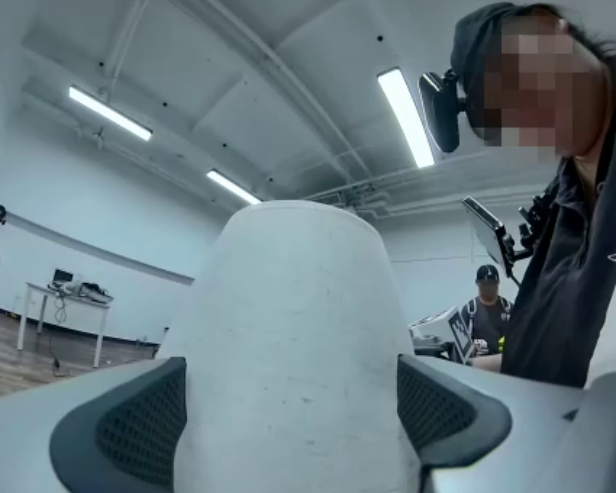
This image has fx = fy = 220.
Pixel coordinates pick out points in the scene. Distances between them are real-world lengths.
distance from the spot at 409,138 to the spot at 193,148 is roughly 2.96 metres
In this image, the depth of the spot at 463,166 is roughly 2.73 metres.
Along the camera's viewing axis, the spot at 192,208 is 4.08 metres out.
